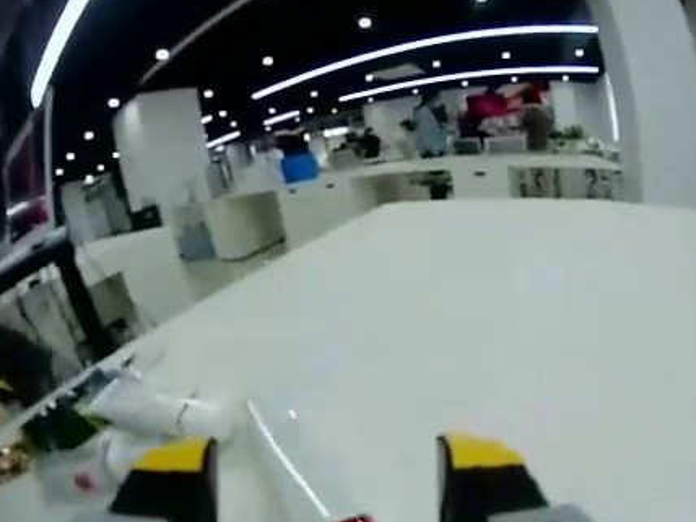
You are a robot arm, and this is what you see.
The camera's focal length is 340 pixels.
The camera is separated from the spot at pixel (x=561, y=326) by 280 mm.
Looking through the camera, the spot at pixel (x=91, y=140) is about 3677 mm away.
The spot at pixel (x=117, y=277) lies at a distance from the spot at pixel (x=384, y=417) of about 1899 mm.
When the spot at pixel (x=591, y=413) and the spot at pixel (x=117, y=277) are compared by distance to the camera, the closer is the spot at pixel (x=591, y=413).
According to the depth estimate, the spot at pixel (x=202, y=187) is 4040 mm from the camera.
